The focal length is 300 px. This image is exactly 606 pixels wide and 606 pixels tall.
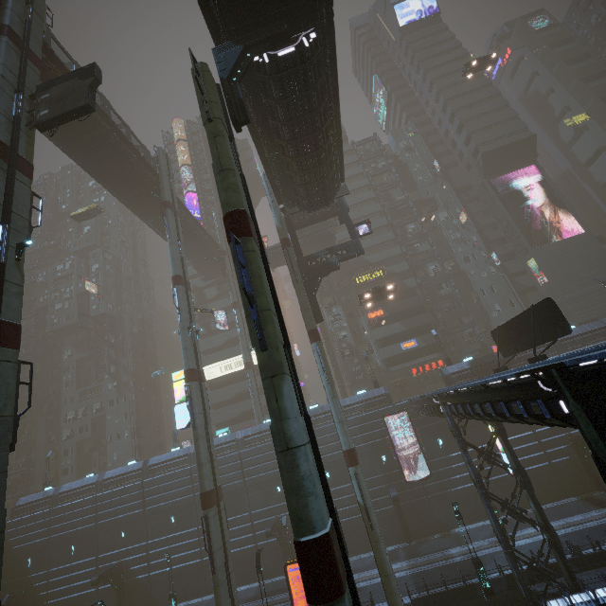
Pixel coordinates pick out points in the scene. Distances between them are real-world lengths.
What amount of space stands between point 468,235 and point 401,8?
5194cm

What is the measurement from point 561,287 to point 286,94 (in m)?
49.0

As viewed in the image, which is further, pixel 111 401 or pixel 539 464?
pixel 111 401

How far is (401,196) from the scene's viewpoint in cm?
5600

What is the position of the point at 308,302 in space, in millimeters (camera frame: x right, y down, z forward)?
(436, -40, 25375)

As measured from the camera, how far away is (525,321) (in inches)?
712

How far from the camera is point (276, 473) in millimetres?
32781

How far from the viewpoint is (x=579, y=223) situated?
4700cm

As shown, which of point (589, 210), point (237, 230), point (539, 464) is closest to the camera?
point (237, 230)

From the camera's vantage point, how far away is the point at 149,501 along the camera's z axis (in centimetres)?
3416

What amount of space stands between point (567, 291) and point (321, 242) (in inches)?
1447

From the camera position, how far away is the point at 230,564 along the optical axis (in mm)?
21312

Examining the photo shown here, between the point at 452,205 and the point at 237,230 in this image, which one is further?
the point at 452,205

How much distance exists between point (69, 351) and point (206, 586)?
5003 centimetres

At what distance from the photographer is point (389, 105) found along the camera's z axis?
7112cm

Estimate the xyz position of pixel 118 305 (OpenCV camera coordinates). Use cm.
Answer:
(-3708, 48, 6100)

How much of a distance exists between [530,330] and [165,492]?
38855 mm

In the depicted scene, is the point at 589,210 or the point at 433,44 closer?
the point at 433,44

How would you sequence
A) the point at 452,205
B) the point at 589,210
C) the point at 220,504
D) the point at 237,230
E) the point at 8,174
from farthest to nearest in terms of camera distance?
the point at 589,210
the point at 452,205
the point at 220,504
the point at 8,174
the point at 237,230

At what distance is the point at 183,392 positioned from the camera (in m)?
25.1

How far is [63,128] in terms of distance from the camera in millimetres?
26375

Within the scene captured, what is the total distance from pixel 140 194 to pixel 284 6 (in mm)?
26782

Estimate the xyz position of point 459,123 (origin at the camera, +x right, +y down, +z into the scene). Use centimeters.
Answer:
(2798, -3203, 5409)
